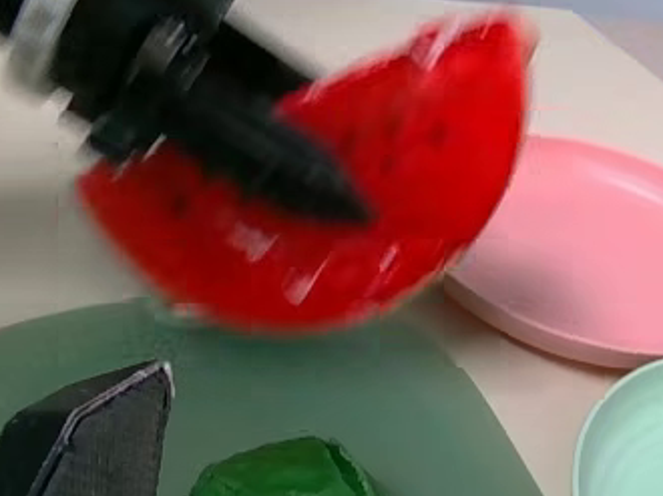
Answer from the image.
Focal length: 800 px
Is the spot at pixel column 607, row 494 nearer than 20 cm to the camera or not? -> no
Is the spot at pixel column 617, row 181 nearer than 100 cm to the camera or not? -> yes
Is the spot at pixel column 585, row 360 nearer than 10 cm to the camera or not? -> no
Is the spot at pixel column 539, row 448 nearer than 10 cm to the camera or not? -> no
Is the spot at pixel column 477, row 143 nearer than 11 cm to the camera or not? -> no
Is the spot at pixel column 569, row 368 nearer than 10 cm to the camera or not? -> no
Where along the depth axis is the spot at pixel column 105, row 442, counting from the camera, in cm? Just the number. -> 8
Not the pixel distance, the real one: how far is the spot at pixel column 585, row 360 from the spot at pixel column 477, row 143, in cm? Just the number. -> 12
